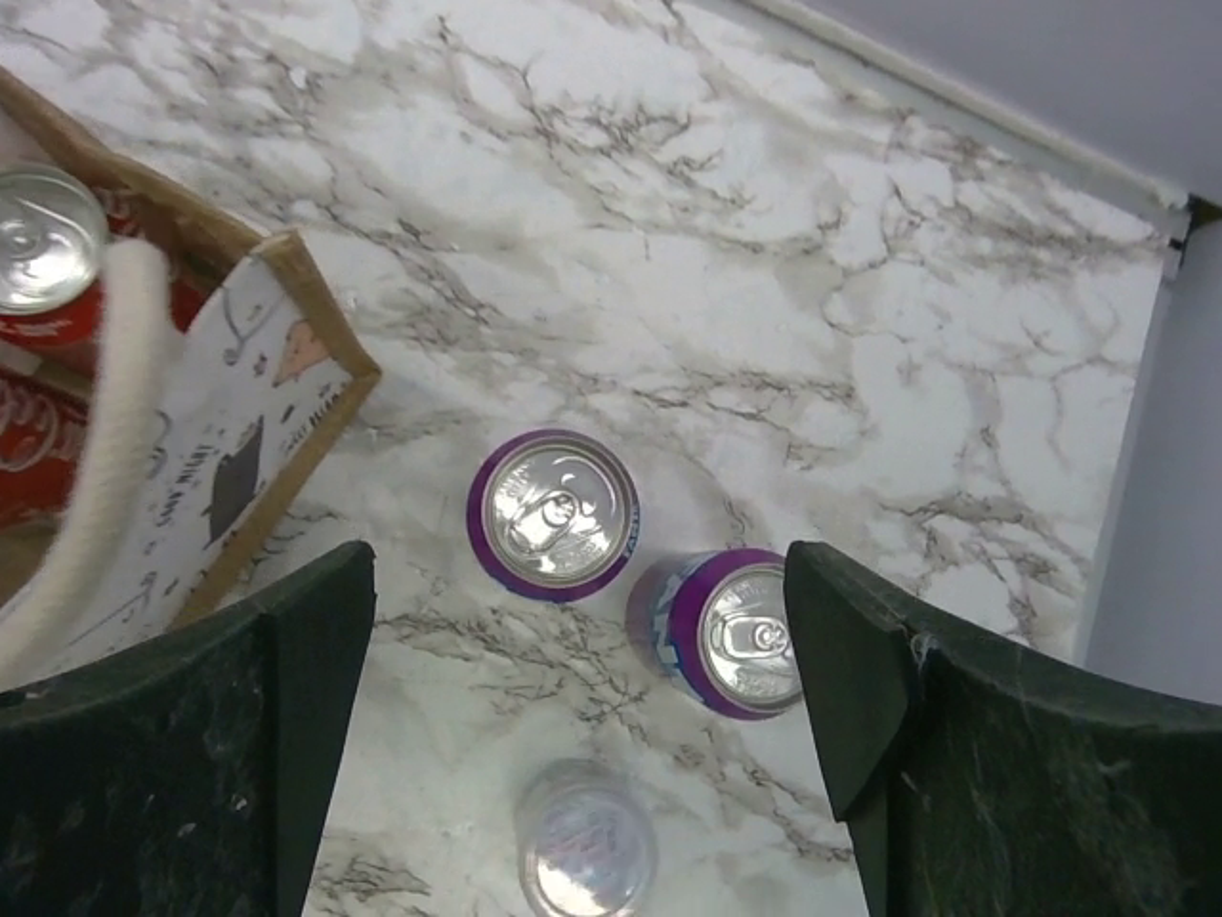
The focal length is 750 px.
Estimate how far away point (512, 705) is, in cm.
36.6
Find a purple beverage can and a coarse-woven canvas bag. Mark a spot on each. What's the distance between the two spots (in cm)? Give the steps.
Purple beverage can: pixel (554, 507), depth ≈ 26.9 cm
Coarse-woven canvas bag: pixel (270, 373), depth ≈ 27.8 cm
Offset in the image plane ≈ 11.7 cm
Depth offset = 27.8 − 26.9 = 0.9 cm
Straight-line distance = √(offset in the image plane² + depth offset²) = √(11.7² + 0.9²) = 11.7 cm
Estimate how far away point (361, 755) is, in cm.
35.1
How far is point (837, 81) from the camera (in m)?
0.45
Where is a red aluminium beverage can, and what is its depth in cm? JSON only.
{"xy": [41, 419], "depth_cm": 28.2}
